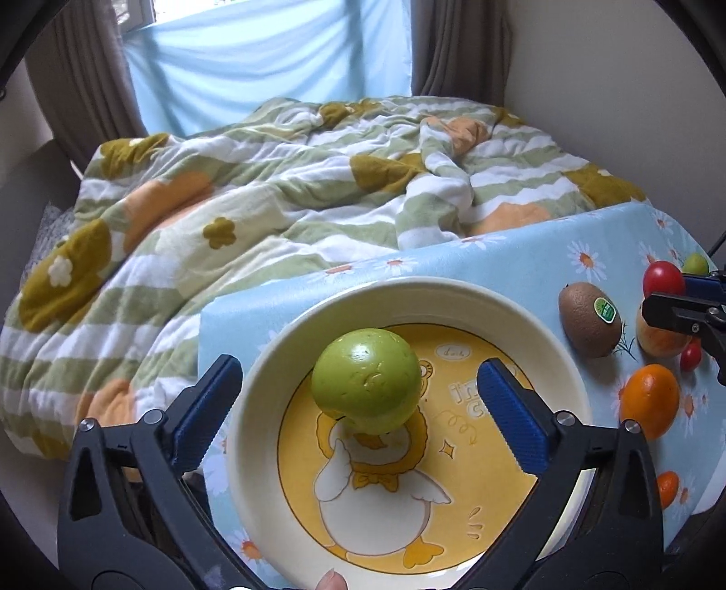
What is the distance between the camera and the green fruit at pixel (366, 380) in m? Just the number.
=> 0.113
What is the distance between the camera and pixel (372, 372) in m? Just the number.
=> 0.115
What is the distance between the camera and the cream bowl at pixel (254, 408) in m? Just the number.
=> 0.131
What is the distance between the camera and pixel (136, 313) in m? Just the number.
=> 0.391
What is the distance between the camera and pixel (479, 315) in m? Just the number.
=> 0.165
